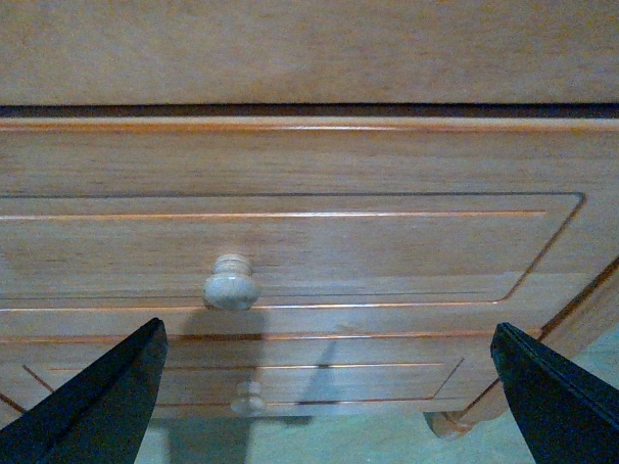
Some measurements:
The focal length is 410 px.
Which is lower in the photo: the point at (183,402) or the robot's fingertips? The point at (183,402) is lower in the photo.
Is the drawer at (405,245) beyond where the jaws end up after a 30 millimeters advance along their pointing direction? yes
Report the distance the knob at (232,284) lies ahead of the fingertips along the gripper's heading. About 1.9 inches, forward only.
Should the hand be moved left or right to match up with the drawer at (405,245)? Hmm, right.
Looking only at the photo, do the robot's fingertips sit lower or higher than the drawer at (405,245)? In the photo, the robot's fingertips appear lower than the drawer at (405,245).
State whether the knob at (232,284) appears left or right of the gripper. Left, as far as I can tell.
